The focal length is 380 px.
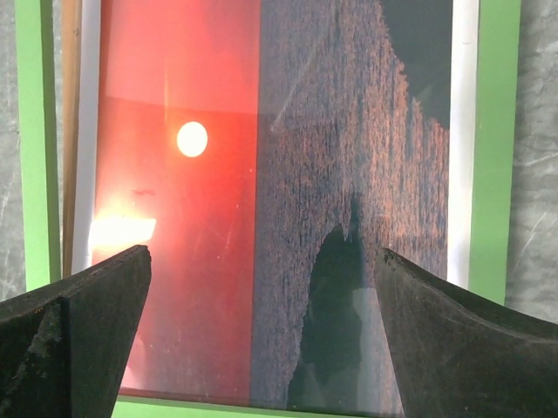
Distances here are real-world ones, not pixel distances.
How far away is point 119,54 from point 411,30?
0.209 meters

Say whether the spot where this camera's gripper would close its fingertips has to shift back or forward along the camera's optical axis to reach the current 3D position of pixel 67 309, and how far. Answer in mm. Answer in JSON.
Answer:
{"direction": "back", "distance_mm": 60}

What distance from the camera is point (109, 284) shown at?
0.112 meters

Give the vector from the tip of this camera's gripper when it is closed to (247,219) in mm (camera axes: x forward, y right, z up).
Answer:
(131, -16, 11)

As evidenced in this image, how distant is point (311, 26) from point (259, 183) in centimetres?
11.9

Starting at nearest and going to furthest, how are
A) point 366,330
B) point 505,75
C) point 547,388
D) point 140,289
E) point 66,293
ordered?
point 547,388, point 66,293, point 140,289, point 505,75, point 366,330

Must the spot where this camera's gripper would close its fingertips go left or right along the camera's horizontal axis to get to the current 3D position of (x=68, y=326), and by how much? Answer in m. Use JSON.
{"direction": "left", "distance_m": 0.044}

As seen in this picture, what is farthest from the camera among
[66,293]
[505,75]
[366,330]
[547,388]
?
[366,330]

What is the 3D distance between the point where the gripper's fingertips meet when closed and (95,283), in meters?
0.063

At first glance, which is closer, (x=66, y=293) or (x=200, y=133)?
(x=66, y=293)

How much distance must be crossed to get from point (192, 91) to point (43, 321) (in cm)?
22.7

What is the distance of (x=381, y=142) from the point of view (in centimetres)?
26.4

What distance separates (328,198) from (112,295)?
0.183 m

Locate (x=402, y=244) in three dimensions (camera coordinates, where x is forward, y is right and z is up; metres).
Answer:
(0.263, 0.086, -0.024)

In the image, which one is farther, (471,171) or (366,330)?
(366,330)

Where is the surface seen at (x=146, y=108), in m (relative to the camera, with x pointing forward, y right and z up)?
(0.278, -0.099, 0.075)

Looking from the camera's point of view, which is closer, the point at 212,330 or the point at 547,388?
the point at 547,388

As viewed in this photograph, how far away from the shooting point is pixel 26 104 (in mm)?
269

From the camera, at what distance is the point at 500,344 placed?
65 millimetres

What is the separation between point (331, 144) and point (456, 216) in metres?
0.097

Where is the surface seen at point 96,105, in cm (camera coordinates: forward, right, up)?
(27.7, -13.5, 7.7)

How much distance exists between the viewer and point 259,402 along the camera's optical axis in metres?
0.280

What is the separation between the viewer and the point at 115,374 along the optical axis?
0.117 meters

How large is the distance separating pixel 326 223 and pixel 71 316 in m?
0.201

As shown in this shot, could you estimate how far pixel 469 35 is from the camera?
244 mm

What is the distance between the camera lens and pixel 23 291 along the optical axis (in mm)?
524

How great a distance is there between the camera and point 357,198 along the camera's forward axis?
26.9 centimetres
